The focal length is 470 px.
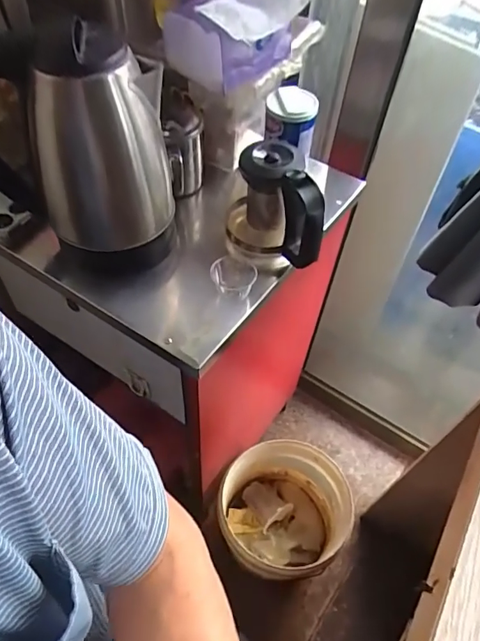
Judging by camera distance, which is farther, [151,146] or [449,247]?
[449,247]

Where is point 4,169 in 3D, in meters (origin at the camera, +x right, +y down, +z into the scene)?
(-0.264, -0.165, 0.546)

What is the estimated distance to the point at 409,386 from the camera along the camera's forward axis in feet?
3.90

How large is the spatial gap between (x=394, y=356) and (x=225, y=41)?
878 mm

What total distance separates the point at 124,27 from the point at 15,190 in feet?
0.78

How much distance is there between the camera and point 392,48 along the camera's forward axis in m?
0.78

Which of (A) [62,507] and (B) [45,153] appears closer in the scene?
(A) [62,507]

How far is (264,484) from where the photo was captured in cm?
108.6

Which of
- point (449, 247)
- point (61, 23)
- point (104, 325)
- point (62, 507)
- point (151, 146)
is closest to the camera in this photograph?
point (62, 507)

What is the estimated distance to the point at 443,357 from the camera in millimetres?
1146

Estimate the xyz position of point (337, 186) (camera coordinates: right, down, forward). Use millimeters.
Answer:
(143, -192, 727)

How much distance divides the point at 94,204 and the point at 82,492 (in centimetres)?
35.6

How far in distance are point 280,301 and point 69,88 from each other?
64.4 cm

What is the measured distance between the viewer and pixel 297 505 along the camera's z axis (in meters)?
1.07

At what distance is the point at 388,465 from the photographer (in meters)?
1.19

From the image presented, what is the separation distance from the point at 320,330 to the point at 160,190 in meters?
0.78

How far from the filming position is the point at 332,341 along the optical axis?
49.48 inches

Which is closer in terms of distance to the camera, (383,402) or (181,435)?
(181,435)

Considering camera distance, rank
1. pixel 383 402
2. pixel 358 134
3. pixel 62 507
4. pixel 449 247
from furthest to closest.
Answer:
pixel 383 402
pixel 358 134
pixel 449 247
pixel 62 507

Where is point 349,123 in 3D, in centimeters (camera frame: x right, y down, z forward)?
(19.2, -33.9, 88.5)

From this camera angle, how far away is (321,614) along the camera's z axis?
0.95 meters

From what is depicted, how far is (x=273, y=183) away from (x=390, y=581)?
3.001 ft

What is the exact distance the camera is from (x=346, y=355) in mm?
1249
